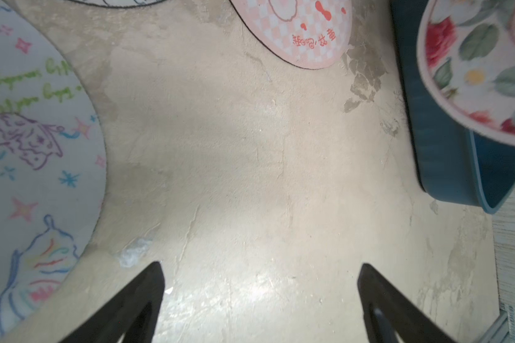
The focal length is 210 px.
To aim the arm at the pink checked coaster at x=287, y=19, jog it one inch to the right and four inches up.
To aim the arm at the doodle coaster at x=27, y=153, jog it five inches to the left and two inches up.
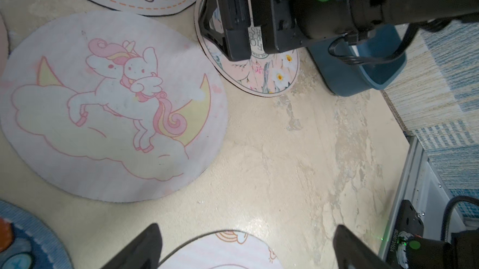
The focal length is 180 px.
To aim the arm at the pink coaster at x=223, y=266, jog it one inch to the left and four inches down.
